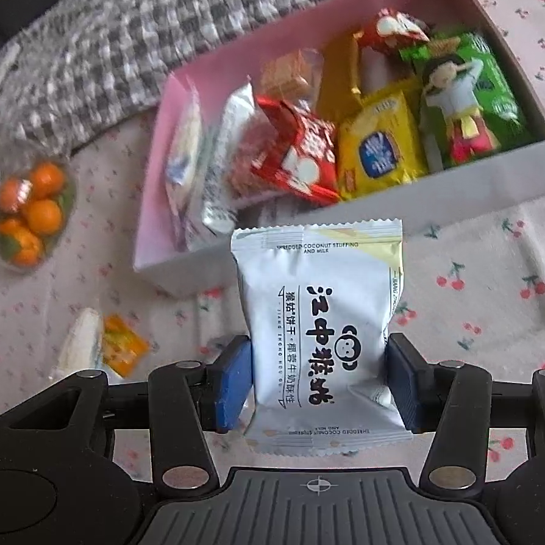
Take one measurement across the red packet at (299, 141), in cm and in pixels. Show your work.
Real size ≈ 4.7 cm
Endpoints: (293, 192), (303, 111)
Apparent size = √((303 - 293)² + (192 - 111)²) = 82 px
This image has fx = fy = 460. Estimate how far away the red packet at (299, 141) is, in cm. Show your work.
Distance = focal length × real size / apparent size = 460 × 4.7 / 82 = 26.4 cm
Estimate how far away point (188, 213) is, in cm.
28.9
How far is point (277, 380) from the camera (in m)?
0.131
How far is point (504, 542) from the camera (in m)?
0.043
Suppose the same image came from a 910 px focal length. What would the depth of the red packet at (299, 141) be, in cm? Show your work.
Distance = focal length × real size / apparent size = 910 × 4.7 / 82 = 52.2 cm
